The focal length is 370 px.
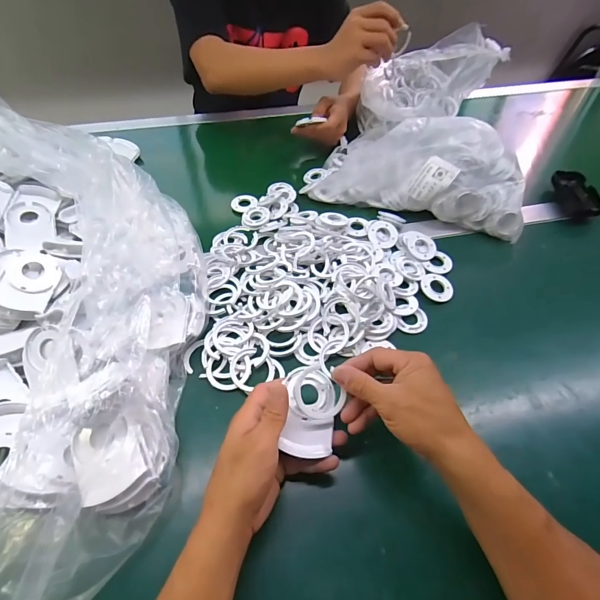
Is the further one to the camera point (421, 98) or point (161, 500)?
point (421, 98)

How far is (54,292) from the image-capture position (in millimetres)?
450

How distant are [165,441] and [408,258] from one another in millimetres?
389

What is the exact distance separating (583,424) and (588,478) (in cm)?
5.7

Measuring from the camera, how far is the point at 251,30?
0.77 metres

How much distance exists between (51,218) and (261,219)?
0.989ft

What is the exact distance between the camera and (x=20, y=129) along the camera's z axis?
525mm

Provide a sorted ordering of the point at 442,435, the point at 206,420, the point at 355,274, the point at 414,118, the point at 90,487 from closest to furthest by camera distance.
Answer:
1. the point at 442,435
2. the point at 90,487
3. the point at 206,420
4. the point at 355,274
5. the point at 414,118

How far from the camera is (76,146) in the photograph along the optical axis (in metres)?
0.54

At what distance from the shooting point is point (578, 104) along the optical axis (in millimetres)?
1064

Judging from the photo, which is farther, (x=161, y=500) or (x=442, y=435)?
(x=161, y=500)

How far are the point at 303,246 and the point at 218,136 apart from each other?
1.784 feet

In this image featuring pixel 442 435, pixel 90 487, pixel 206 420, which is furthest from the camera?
pixel 206 420

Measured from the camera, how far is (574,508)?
35.3 centimetres

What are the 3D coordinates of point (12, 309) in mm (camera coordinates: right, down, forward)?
(-330, 11, 422)

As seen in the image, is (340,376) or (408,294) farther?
(408,294)

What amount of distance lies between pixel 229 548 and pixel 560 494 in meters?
0.32

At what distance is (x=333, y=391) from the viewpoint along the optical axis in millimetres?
372

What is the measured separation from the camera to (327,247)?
51.4cm

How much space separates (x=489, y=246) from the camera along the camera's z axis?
58.0 cm

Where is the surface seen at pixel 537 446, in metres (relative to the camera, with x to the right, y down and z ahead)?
(0.250, 0.154, 0.386)

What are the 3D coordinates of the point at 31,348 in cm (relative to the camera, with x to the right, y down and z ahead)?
(-29.0, 5.2, 39.6)

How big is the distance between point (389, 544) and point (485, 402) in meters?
0.18
